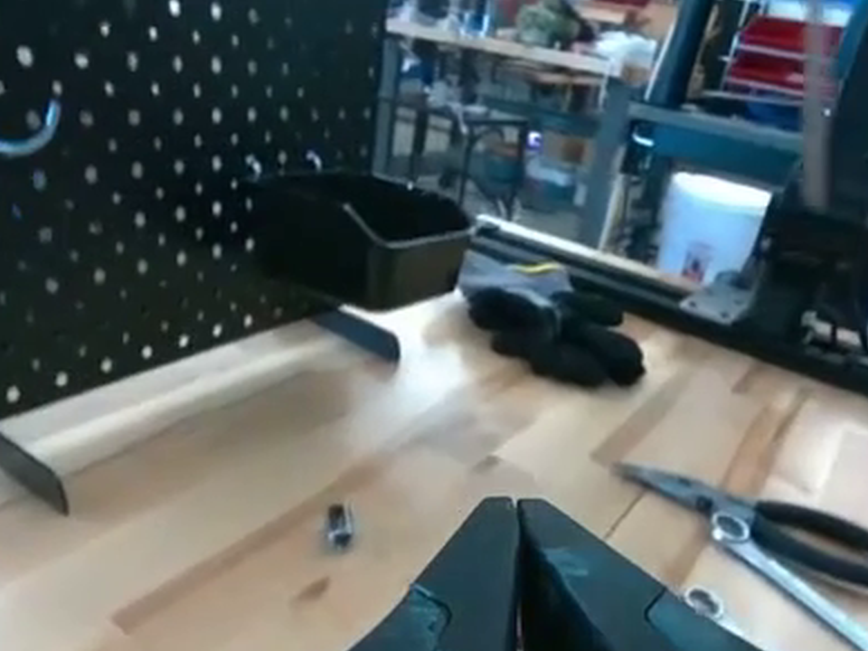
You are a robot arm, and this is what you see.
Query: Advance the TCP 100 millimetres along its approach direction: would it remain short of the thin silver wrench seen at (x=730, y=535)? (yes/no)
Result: yes
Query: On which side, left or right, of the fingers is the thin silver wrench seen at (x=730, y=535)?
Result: right
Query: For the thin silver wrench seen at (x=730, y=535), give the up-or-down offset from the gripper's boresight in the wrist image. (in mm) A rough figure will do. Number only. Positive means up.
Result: -149
